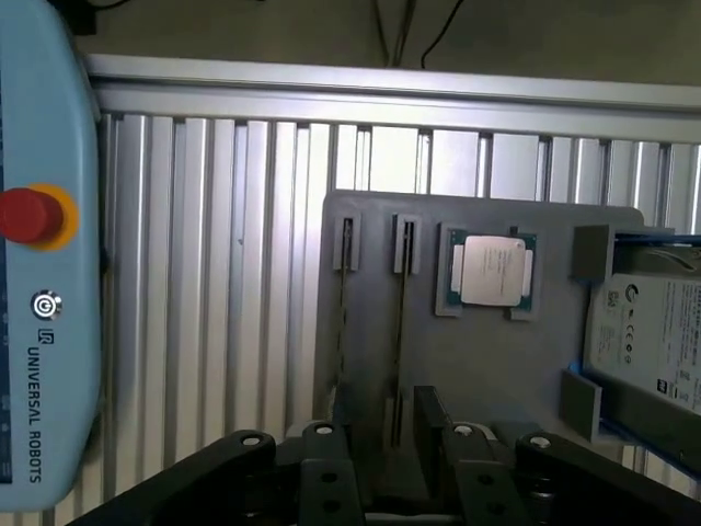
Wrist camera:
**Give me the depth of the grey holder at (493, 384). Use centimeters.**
Around 27.9 centimeters.

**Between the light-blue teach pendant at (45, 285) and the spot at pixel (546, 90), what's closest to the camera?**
The light-blue teach pendant at (45, 285).

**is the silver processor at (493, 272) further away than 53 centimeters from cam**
No.

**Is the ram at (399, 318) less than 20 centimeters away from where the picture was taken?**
No.

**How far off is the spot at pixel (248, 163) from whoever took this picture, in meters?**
Around 0.282 meters.

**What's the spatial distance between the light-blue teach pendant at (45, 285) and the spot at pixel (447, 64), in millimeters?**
Around 1071 millimeters.

